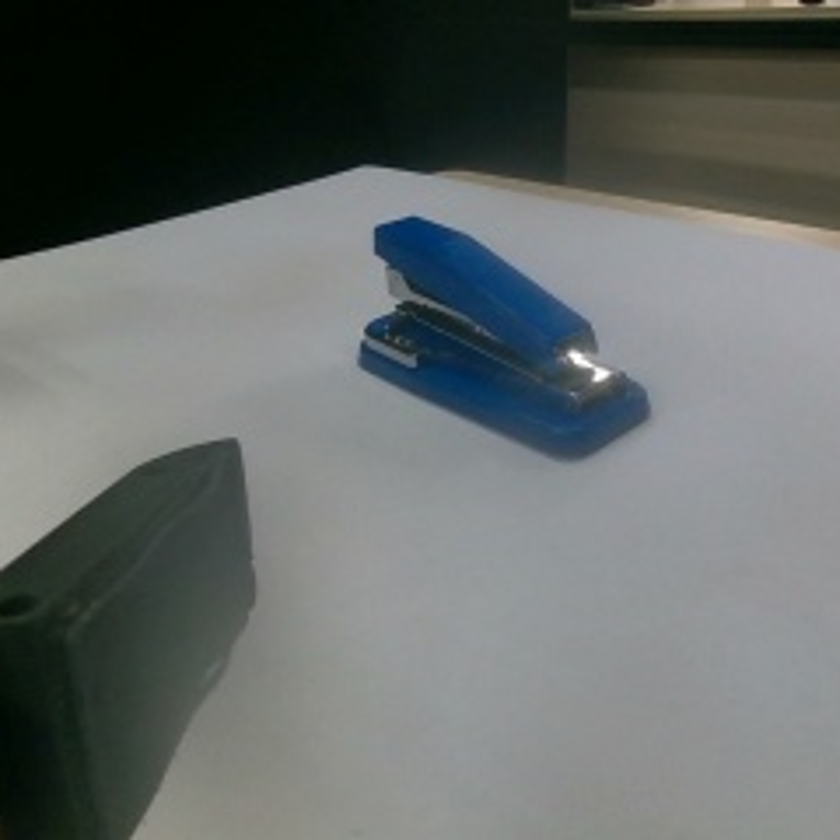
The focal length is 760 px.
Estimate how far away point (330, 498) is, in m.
0.258
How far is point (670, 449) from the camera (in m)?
0.271
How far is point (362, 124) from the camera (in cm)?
109.5
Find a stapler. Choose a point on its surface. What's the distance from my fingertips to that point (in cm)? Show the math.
Where the fingertips would meet: at (584, 463), depth ≈ 11.2 cm
Stapler: at (481, 341), depth ≈ 30.4 cm
Forward = object depth - fingertip depth = 30.4 - 11.2 = 19.2 cm
Right of the fingertips ≈ -2.6 cm
Down from the fingertips ≈ -3.7 cm
Straight-line distance = √(forward² + right² + down²) = √(19.2² + (-2.6)² + (-3.7)²) = 19.7 cm
